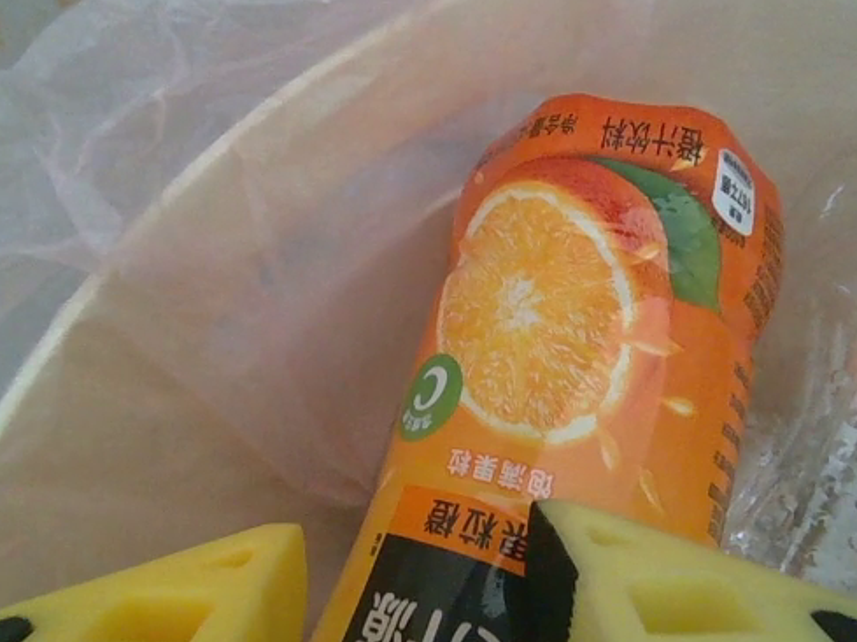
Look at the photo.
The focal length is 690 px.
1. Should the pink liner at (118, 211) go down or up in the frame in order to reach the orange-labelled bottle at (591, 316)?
down
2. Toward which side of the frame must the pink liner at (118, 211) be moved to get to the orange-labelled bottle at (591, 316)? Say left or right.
right
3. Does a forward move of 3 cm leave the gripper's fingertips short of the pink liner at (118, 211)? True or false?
false
